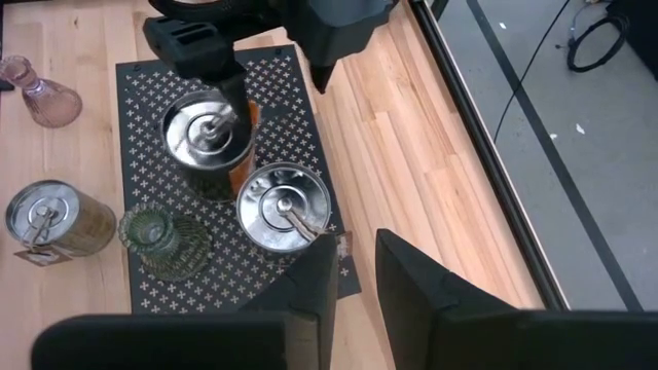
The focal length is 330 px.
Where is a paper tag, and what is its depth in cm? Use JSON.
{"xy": [48, 256], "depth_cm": 39.0}
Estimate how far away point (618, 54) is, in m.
1.99
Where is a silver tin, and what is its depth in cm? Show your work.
Location: (284, 199)
Edges: (251, 239), (315, 175)
Size in the image = √((315 − 251)² + (239 − 175)²) = 91 px
Physical size ≈ 7.5 cm
Distance from the camera = focal length × physical size ÷ size in the image = 330 × 7.5 ÷ 91 = 27.2 cm
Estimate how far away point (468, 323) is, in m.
0.05
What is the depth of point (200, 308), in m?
0.31
